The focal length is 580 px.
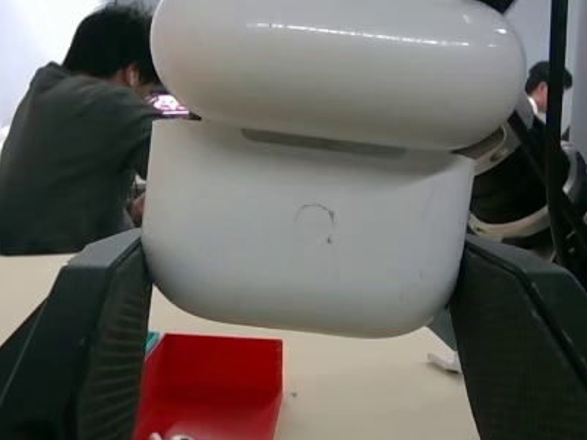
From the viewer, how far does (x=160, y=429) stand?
1.064 feet

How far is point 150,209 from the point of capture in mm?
91

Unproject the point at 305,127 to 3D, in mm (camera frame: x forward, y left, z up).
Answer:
(81, -1, 13)

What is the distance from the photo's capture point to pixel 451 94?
0.077m

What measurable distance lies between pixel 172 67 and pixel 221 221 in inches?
0.93

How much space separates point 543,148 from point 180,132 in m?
0.230

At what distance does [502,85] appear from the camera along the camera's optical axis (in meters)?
0.078

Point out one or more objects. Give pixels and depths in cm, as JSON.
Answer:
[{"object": "white case", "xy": [333, 157], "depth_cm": 8.7}, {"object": "red tray", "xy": [212, 437], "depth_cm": 31.9}]

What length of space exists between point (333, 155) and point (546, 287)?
0.034 m

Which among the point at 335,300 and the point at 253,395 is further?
the point at 253,395

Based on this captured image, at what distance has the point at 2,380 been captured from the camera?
63 mm

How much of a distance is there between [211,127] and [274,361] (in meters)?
0.295

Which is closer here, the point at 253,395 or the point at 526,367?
the point at 526,367

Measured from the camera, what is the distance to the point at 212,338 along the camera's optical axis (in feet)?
1.193

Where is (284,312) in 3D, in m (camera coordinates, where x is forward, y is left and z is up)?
(0.089, 0.002, -0.014)

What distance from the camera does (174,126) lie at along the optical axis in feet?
0.290

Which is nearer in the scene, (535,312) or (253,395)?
(535,312)

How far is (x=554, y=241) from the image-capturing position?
298 mm
